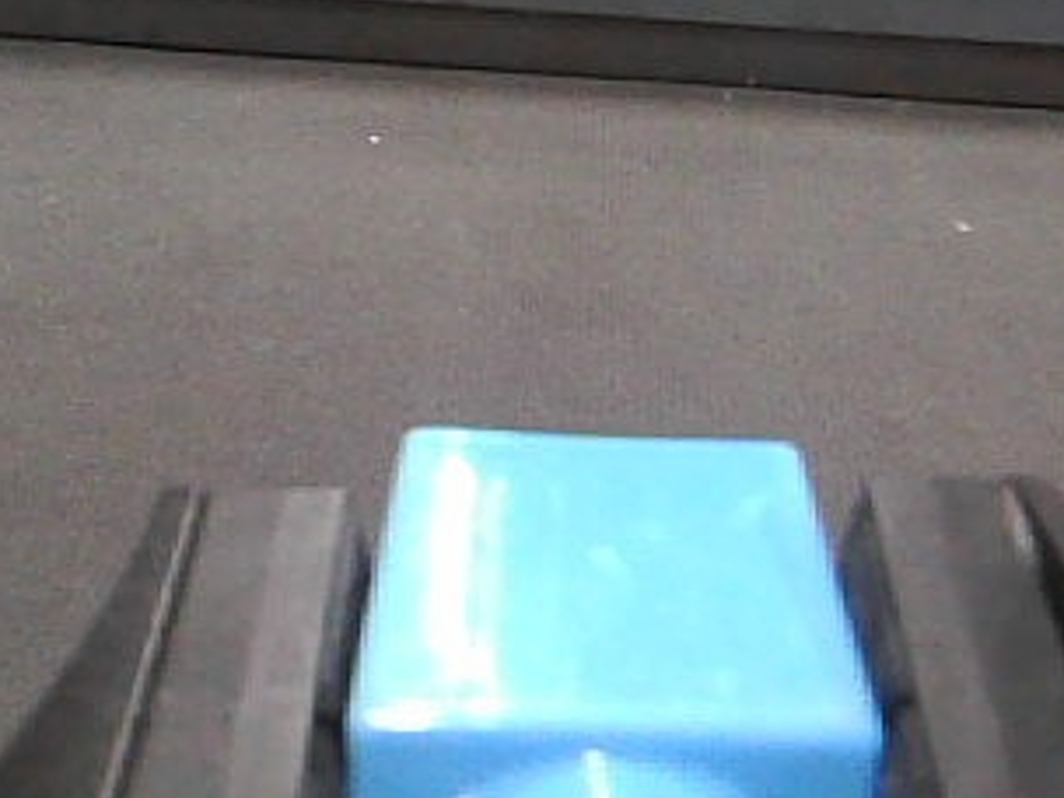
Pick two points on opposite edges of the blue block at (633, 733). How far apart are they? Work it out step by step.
True size ~ 2.7 cm
Opposite edges: (351, 733), (880, 733)
Size in the image = 880 - 351 = 529 px
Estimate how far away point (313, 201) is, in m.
0.833
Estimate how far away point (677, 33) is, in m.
0.992
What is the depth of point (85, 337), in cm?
70.4
